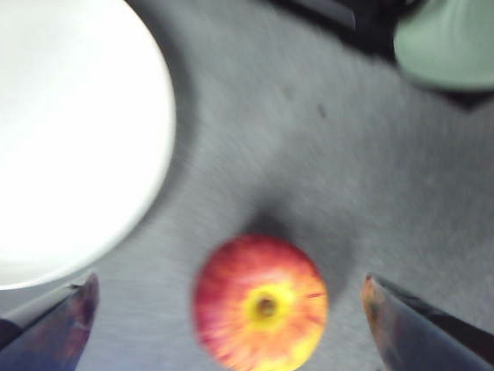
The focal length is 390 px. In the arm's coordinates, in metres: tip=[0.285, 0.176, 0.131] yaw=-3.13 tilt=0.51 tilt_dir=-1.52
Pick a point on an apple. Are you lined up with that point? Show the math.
Apple: pixel (262, 300)
Where the gripper would land: (234, 278)
Offset right in the image ≈ 0.014 m
Offset up in the image ≈ -0.010 m
Image right, in the arm's axes = (cos(yaw), sin(yaw)) = (cos(-3.13), sin(-3.13)) = (-1.000, -0.012)
Image up, in the arm's axes = (-sin(yaw), cos(yaw)) = (0.012, -1.000)
Move = offset right × image right + offset up × image up = 0.014 × (-1.000, -0.012) + (-0.010) × (0.012, -1.000) = (-0.014, 0.010) m
Goal = tip + move = (0.285, 0.176) + (-0.014, 0.010) = (0.271, 0.186) m
Distance to move = √((-0.014)² + 0.010²) = 0.017 m
Lined up (within 0.02 m)? 0.017 < 0.02, so yes
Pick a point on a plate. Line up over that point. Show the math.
Plate: pixel (63, 112)
Where the gripper would land: (234, 278)
Offset right in the image ≈ -0.111 m
Offset up in the image ≈ 0.102 m
Image right, in the arm's axes = (cos(yaw), sin(yaw)) = (cos(-3.13), sin(-3.13)) = (-1.000, -0.012)
Image up, in the arm's axes = (-sin(yaw), cos(yaw)) = (0.012, -1.000)
Move = offset right × image right + offset up × image up = -0.111 × (-1.000, -0.012) + 0.102 × (0.012, -1.000) = (0.112, -0.101) m
Goal = tip + move = (0.285, 0.176) + (0.112, -0.101) = (0.397, 0.075) m
Distance to move = √(0.112² + (-0.101)²) = 0.151 m
Lined up already (within 0.02 m)? 0.151 ≥ 0.02, so no
